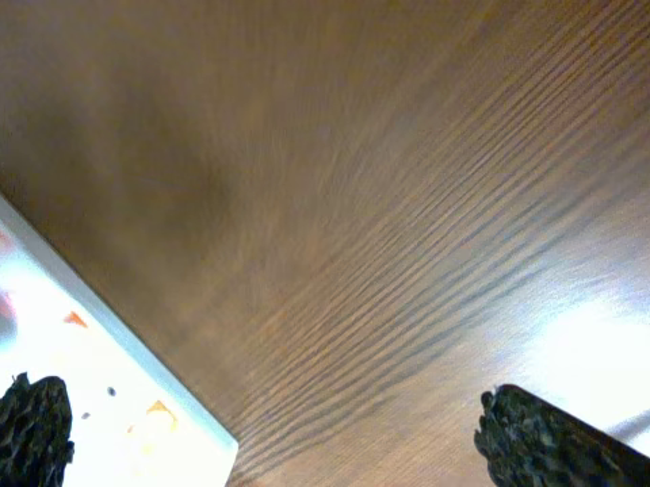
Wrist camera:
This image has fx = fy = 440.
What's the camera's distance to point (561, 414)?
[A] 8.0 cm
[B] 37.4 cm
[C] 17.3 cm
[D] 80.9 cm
A
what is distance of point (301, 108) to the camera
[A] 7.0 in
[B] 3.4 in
A
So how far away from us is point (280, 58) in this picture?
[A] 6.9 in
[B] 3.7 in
A
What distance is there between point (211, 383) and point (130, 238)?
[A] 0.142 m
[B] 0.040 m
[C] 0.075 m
C
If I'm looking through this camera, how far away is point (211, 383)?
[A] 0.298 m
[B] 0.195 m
B
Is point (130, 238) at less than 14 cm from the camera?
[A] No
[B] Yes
A
